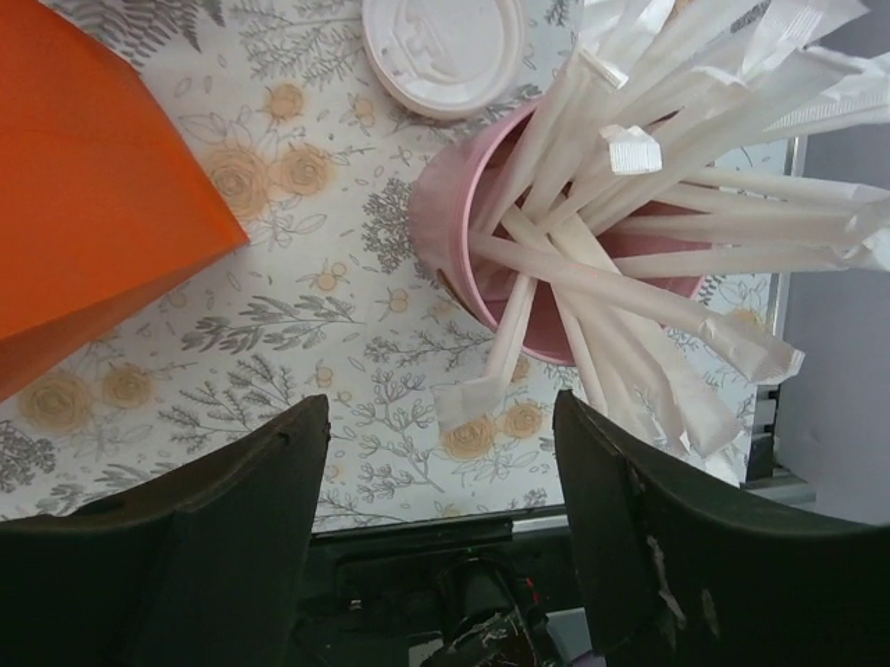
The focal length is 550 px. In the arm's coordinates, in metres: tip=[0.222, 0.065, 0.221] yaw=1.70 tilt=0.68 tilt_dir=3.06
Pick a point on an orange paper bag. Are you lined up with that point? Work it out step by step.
Orange paper bag: at (113, 214)
Where the gripper would land, going straight down: (435, 399)
Offset right in the picture: about -0.096 m
Offset up in the picture: about 0.054 m
Picture right, in the arm's axes = (cos(yaw), sin(yaw)) = (cos(1.70), sin(1.70)) = (-0.129, 0.992)
Picture up, in the arm's axes = (-sin(yaw), cos(yaw)) = (-0.992, -0.129)
Move = offset right * picture right + offset up * picture up = -0.096 * (-0.129, 0.992) + 0.054 * (-0.992, -0.129) = (-0.041, -0.102) m
Target = tip + move = (0.222, 0.065) + (-0.041, -0.102) = (0.181, -0.037) m
Distance to move = sqrt((-0.041)^2 + (-0.102)^2) = 0.110 m
Lined up (within 0.02 m)? 0.110 >= 0.02, so no
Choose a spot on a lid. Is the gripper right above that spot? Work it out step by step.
Lid: at (442, 56)
Where the gripper would land, going straight down: (435, 399)
Offset right in the picture: about 0.030 m
Offset up in the picture: about 0.142 m
Picture right, in the arm's axes = (cos(yaw), sin(yaw)) = (cos(1.70), sin(1.70)) = (-0.129, 0.992)
Picture up, in the arm's axes = (-sin(yaw), cos(yaw)) = (-0.992, -0.129)
Move = offset right * picture right + offset up * picture up = 0.030 * (-0.129, 0.992) + 0.142 * (-0.992, -0.129) = (-0.145, 0.011) m
Target = tip + move = (0.222, 0.065) + (-0.145, 0.011) = (0.077, 0.076) m
Distance to move = sqrt((-0.145)^2 + 0.011^2) = 0.145 m
Lined up (within 0.02 m)? 0.145 >= 0.02, so no
